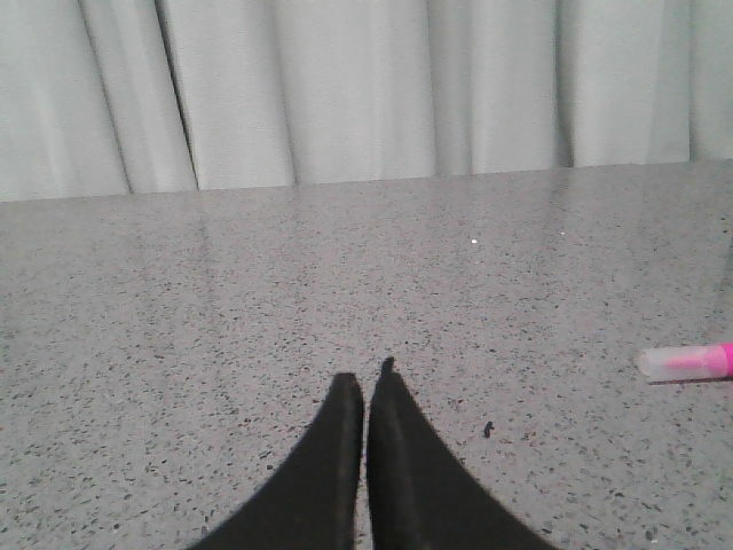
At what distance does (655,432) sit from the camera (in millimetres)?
239

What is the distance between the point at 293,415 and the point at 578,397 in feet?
0.43

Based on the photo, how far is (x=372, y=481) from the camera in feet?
0.33

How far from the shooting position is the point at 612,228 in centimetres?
45.9

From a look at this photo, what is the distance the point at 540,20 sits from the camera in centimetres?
58.3

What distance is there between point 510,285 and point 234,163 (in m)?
0.36

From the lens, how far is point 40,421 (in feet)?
0.89

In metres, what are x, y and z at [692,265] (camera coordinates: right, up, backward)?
(0.220, -0.009, -0.386)

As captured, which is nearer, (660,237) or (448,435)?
(448,435)

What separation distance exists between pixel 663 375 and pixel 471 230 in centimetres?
22.0

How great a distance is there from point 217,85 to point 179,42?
0.05 metres

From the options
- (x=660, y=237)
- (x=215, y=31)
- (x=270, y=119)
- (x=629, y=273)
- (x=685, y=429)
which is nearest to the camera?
(x=685, y=429)

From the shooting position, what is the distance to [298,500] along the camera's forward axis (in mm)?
70

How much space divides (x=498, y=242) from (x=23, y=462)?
1.100ft

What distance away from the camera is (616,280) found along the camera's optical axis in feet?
1.22

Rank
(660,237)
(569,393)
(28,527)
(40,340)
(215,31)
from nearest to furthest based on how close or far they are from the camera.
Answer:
1. (28,527)
2. (569,393)
3. (40,340)
4. (660,237)
5. (215,31)

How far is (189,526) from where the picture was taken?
0.686 ft

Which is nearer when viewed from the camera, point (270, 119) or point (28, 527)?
point (28, 527)

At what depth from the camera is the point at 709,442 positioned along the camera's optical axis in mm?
232

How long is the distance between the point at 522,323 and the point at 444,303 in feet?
0.17

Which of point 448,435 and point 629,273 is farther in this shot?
point 629,273

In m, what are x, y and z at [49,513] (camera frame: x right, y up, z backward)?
(-0.122, -0.100, -0.218)

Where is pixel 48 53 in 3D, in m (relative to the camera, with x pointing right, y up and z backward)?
(-0.310, 0.194, -0.555)
